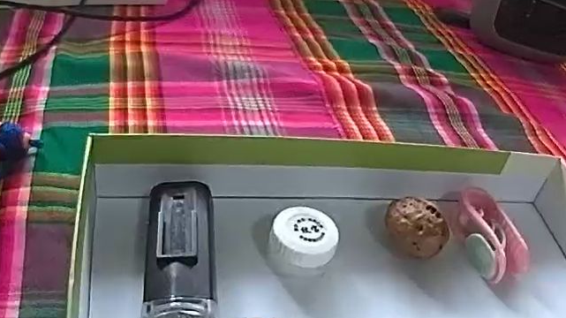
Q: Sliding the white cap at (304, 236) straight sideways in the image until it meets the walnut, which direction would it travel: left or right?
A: Right
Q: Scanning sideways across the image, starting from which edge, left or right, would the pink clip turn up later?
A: Left
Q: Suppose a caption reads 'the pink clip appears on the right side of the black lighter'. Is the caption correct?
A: Yes
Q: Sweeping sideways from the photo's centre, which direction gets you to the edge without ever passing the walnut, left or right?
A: Left
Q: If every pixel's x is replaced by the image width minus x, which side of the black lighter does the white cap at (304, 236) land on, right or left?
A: Left
